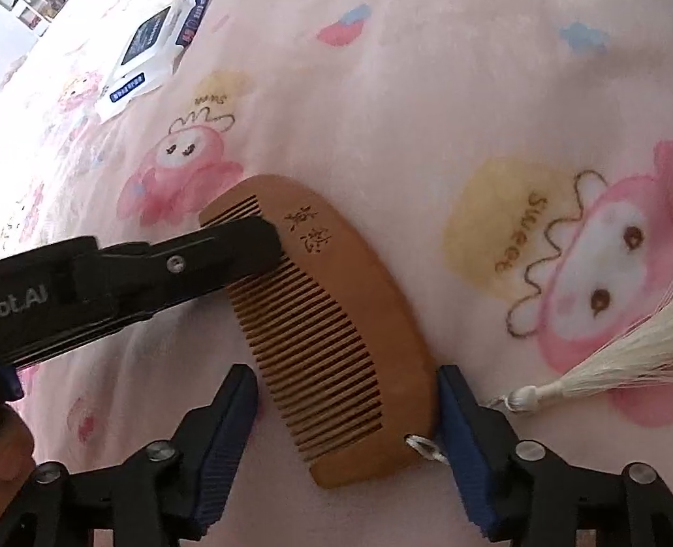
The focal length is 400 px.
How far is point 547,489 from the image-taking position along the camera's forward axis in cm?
6.1

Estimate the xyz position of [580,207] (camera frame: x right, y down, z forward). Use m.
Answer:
(0.069, -0.019, 0.099)

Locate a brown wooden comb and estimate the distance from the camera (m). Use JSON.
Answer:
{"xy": [329, 317], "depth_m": 0.116}

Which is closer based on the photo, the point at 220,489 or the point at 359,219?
the point at 220,489

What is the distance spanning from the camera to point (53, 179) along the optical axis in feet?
0.933

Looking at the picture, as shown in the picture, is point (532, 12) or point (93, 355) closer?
point (532, 12)

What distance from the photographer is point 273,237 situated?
5.09 inches

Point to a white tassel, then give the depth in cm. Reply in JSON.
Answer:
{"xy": [641, 337], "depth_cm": 8.1}

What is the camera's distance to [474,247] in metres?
0.111

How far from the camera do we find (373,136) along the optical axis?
140mm

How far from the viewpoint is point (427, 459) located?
92 mm

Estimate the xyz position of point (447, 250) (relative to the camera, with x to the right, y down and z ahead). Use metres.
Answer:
(0.032, -0.007, 0.114)

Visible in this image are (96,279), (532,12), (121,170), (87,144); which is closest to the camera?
(96,279)

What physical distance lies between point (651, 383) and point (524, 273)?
0.047 meters

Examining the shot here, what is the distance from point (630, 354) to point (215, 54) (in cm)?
27.2

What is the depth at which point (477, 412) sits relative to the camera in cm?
8.6

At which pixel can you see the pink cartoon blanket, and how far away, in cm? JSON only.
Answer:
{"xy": [479, 49], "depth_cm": 13.0}

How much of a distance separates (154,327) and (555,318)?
14.7 centimetres

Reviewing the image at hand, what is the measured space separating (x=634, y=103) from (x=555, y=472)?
0.112 meters

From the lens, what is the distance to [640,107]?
0.094 m
